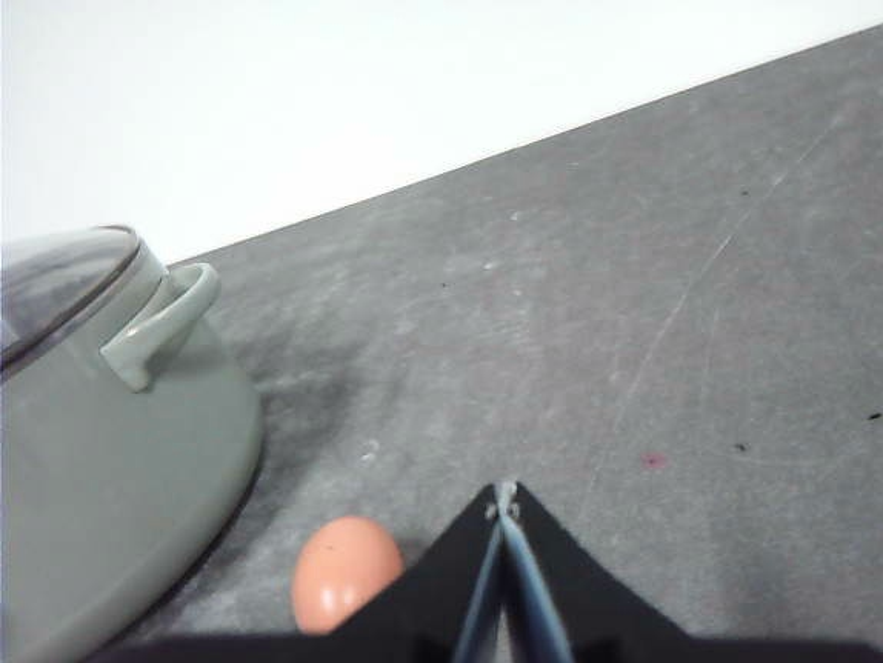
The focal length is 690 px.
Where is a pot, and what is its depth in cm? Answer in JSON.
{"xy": [131, 414], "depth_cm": 30.1}
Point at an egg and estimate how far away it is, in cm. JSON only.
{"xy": [349, 560], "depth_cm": 26.3}
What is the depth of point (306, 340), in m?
0.527
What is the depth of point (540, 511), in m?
0.113
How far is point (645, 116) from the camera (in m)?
0.677
